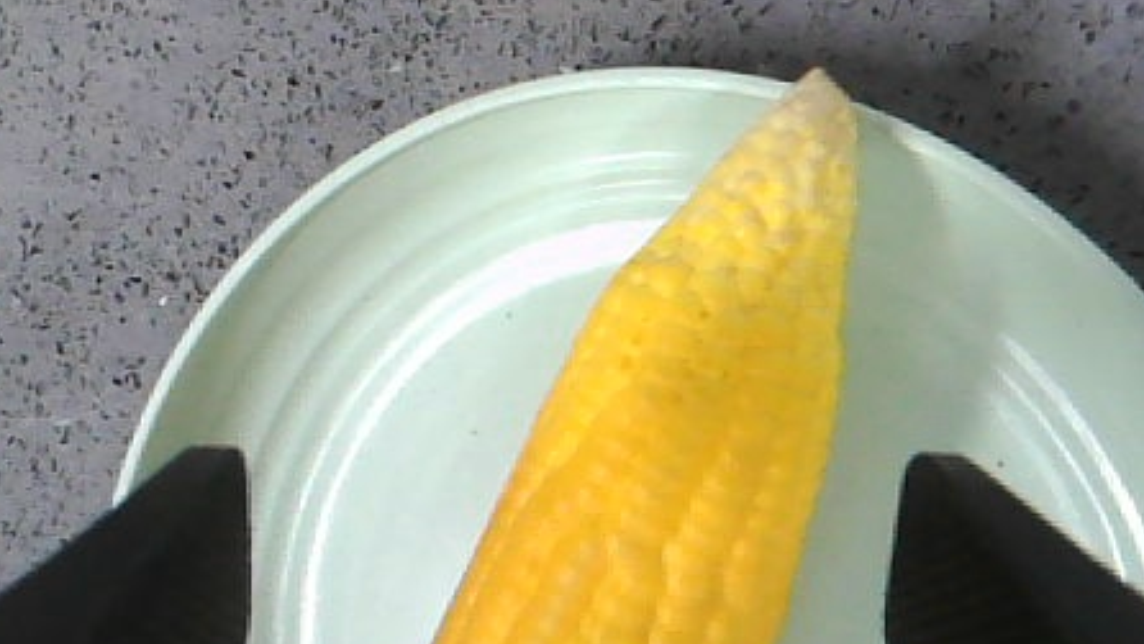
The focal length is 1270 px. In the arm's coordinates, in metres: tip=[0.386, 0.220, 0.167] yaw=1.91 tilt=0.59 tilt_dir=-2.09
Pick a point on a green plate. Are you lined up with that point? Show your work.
Green plate: pixel (378, 355)
Where the gripper would land: (725, 489)
Error right in the picture ≈ -0.072 m
Error up in the picture ≈ 0.015 m
Picture right, in the arm's axes = (cos(yaw), sin(yaw)) = (cos(1.91), sin(1.91)) = (-0.333, 0.943)
Picture up, in the arm's axes = (-sin(yaw), cos(yaw)) = (-0.943, -0.333)
Move = error right × picture right + error up × picture up = -0.072 × (-0.333, 0.943) + 0.015 × (-0.943, -0.333) = (0.010, -0.073) m
New position = tip + move = (0.386, 0.220) + (0.010, -0.073) = (0.396, 0.147) m
Length of the move = √(0.010² + (-0.073)²) = 0.074 m
Lined up (within 0.02 m)? 0.074 ≥ 0.02, so no
